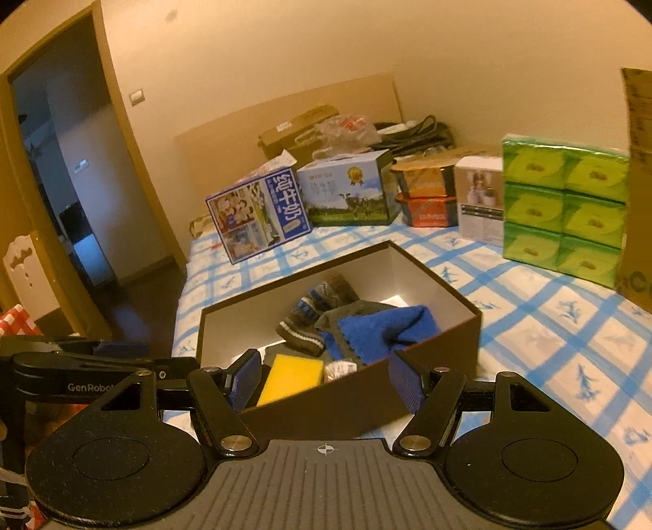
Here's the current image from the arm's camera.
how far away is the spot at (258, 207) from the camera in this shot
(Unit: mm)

887mm

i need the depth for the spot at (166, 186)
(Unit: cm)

150.1cm

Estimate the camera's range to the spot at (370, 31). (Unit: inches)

54.8in

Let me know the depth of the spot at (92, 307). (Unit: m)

1.650m

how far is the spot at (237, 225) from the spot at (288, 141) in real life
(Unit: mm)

715mm

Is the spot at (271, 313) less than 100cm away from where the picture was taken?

yes

